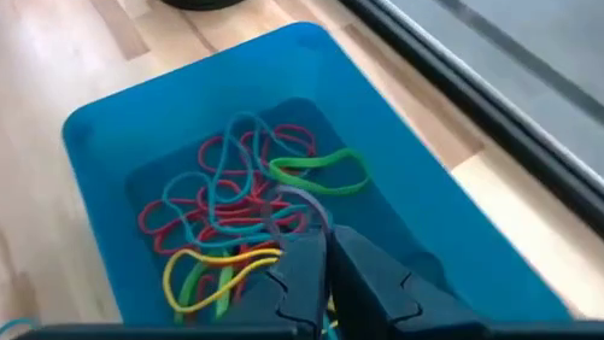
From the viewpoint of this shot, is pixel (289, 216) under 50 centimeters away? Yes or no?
Yes
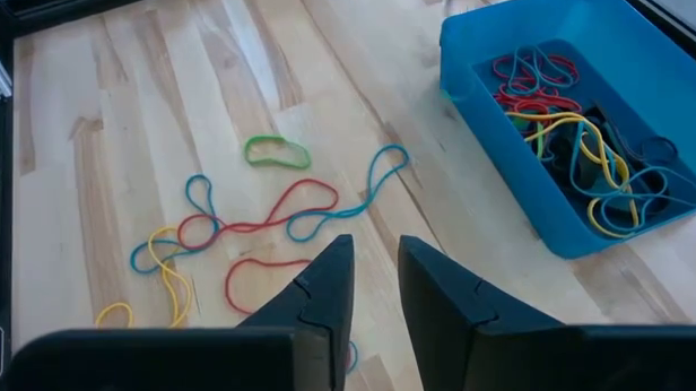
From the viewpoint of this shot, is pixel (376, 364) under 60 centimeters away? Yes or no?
Yes
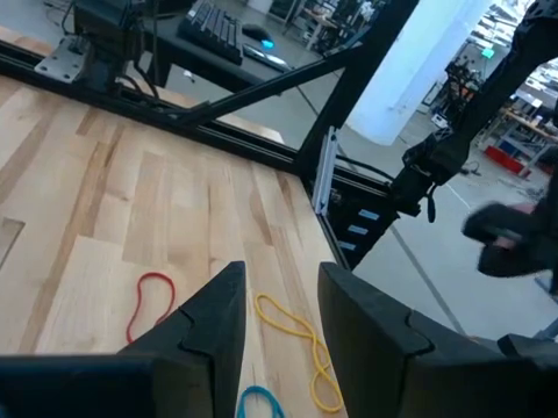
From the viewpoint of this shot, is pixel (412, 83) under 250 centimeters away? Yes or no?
No
